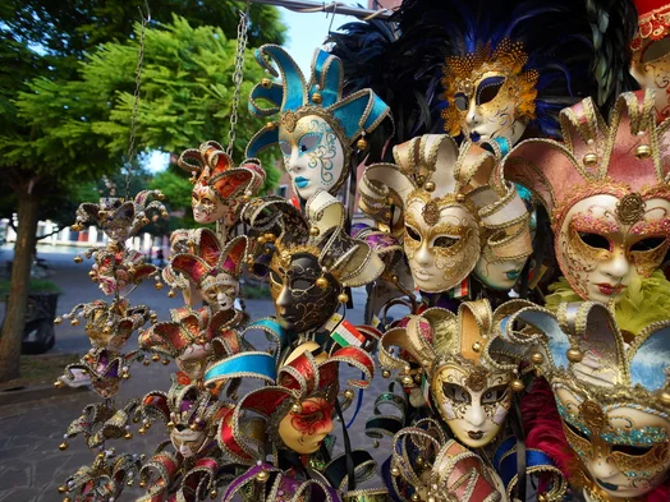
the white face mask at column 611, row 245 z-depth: 63.2 cm.
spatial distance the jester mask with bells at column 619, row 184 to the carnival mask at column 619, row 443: 32.4 cm.
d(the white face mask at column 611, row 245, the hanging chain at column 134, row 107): 101.3 cm.
